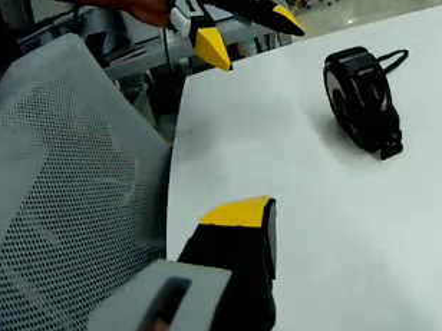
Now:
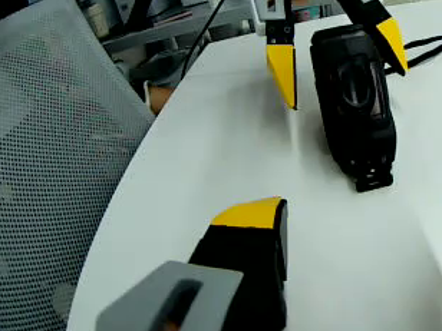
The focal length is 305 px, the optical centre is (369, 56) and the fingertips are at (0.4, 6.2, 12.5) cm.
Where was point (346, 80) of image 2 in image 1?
[366, 84]
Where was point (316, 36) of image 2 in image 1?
[331, 57]
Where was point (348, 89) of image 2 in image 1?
[367, 90]
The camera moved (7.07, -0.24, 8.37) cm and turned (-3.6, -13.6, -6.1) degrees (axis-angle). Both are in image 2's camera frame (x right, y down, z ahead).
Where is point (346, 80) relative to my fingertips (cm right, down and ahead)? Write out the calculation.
Same point in image 1: (366, 84)
Lens distortion: small
Corrected for the turn = (366, 84) rotated by (3.6, 13.6, 6.1) degrees = (437, 69)
Disparity in x = 437 − 346 = 91 px
Pixels from centre = 437 − 369 = 68 px
Depth = (focal length × move right − pixels from centre × move ahead) ÷ disparity = (305 × 7.07 − 68 × 8.37) ÷ 91 = (2156.35 − 569.16) ÷ 91 = 1587.19 ÷ 91 = 17.4 cm
Right of the camera = (x − centre x) × depth ÷ focal length = (346 − 369) × 17.4 ÷ 305 = -1.3 cm
Down from the camera = (y − centre y) × depth ÷ focal length = (80 − 56) × 17.4 ÷ 305 = 1.4 cm
From the fingertips = (right, down, depth) − fingertips = (-1.3, 1.4, 17.4) − (0.4, 6.2, 12.5) = (-1.7, -4.8, 4.9) cm
Between the fingers? no
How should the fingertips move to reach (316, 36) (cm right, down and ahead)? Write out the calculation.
Same point in image 1: (331, 57)
Lens distortion: small
Corrected for the turn = (331, 57) rotated by (3.6, 13.6, 6.1) degrees = (405, 38)
Disparity in x = 405 − 316 = 89 px
Pixels from centre = 405 − 369 = 36 px
Depth = (focal length × move right − pixels from centre × move ahead) ÷ disparity = (305 × 7.07 − 36 × 8.37) ÷ 89 = (2156.35 − 301.32) ÷ 89 = 1855.03 ÷ 89 = 20.8 cm
Right of the camera = (x − centre x) × depth ÷ focal length = (316 − 369) × 20.8 ÷ 305 = -3.6 cm
Down from the camera = (y − centre y) × depth ÷ focal length = (36 − 56) × 20.8 ÷ 305 = -1.4 cm
From the fingertips = (right, down, depth) − fingertips = (-3.6, -1.4, 20.8) − (0.4, 6.2, 12.5) = (-4.0, -7.6, 8.3) cm
Between the fingers? no
